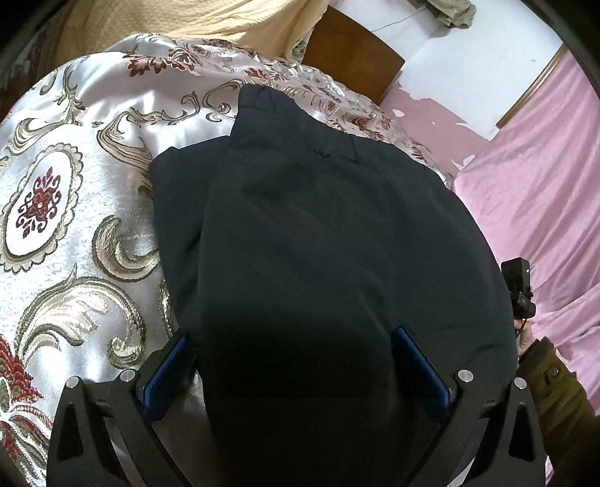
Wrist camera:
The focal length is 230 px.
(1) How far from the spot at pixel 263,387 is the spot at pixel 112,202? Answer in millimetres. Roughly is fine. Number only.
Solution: 117
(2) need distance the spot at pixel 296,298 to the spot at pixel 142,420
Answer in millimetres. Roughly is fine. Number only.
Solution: 76
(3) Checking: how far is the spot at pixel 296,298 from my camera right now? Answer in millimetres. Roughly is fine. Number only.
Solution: 99
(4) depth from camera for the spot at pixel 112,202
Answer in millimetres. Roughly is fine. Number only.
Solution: 91
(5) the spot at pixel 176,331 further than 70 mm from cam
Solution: Yes.
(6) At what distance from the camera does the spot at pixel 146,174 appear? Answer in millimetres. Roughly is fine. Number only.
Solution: 115
